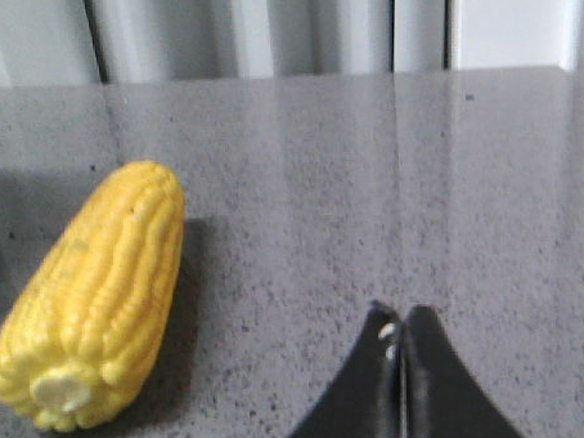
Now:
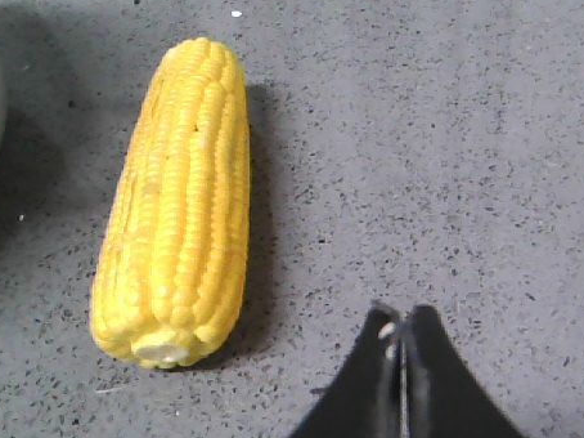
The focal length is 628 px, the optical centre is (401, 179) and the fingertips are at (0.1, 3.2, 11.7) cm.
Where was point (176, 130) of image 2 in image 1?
[114, 210]
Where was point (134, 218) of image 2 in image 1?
[58, 268]
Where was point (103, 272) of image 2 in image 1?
[16, 312]
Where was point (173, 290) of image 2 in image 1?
[85, 317]
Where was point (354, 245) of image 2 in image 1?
[278, 332]
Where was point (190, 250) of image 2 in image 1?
[110, 289]
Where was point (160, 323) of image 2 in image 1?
[66, 355]
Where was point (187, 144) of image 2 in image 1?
[121, 220]
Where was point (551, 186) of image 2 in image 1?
[470, 281]
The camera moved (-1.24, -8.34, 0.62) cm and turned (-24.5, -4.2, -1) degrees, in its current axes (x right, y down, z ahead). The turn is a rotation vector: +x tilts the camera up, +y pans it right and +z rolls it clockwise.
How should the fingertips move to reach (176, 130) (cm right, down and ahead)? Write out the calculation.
In image 1: (114, 210)
Lens distortion: small
Corrected for the turn = (114, 210) rotated by (24.5, 4.2, 1) degrees = (151, -72)
Shift in y = -72 − 130 = -202 px
Pixels from centre = -72 − 179 = -251 px
Depth = (focal length × move down − pixels from centre × move ahead) ÷ shift = (628 × (-8.34) − (-251) × 0.62) ÷ (-202) = (-5237.52 − (-155.62)) ÷ (-202) = -5081.9 ÷ (-202) = 25.2 cm
Right of the camera = (x − centre x) × depth ÷ focal length = (176 − 401) × 25.2 ÷ 628 = -9.0 cm
Down from the camera = (y − centre y) × depth ÷ focal length = (130 − 179) × 25.2 ÷ 628 = -2.0 cm
From the fingertips = (right, down, depth) − fingertips = (-9.0, -2.0, 25.2) − (0.1, 3.2, 11.7) = (-9.1, -5.2, 13.5) cm
Between the fingers? no
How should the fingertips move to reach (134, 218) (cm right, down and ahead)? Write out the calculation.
In image 1: (58, 268)
Lens distortion: small
Corrected for the turn = (58, 268) rotated by (24.5, 4.2, 1) degrees = (107, -10)
Shift in y = -10 − 218 = -228 px
Pixels from centre = -10 − 179 = -189 px
Depth = (focal length × move down − pixels from centre × move ahead) ÷ shift = (628 × (-8.34) − (-189) × 0.62) ÷ (-228) = (-5237.52 − (-117.18)) ÷ (-228) = -5120.34 ÷ (-228) = 22.5 cm
Right of the camera = (x − centre x) × depth ÷ focal length = (134 − 401) × 22.5 ÷ 628 = -9.6 cm
Down from the camera = (y − centre y) × depth ÷ focal length = (218 − 179) × 22.5 ÷ 628 = 1.4 cm
From the fingertips = (right, down, depth) − fingertips = (-9.6, 1.4, 22.5) − (0.1, 3.2, 11.7) = (-9.7, -1.8, 10.8) cm
Between the fingers? no
